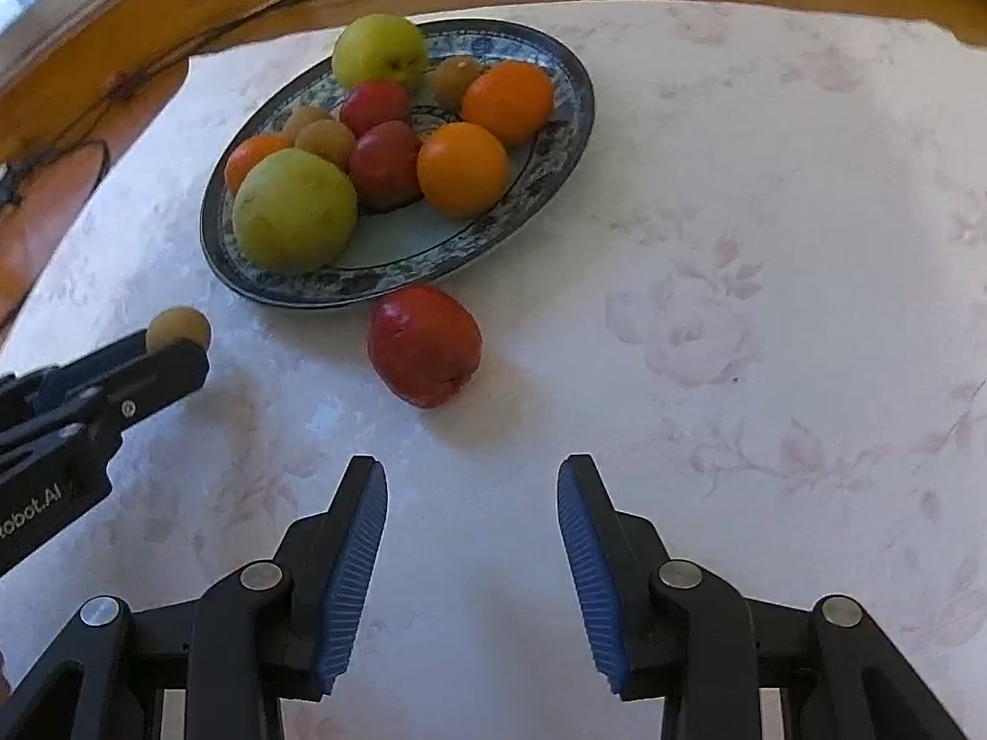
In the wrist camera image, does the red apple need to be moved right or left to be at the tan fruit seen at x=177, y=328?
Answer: Left
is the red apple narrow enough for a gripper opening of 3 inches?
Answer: Yes
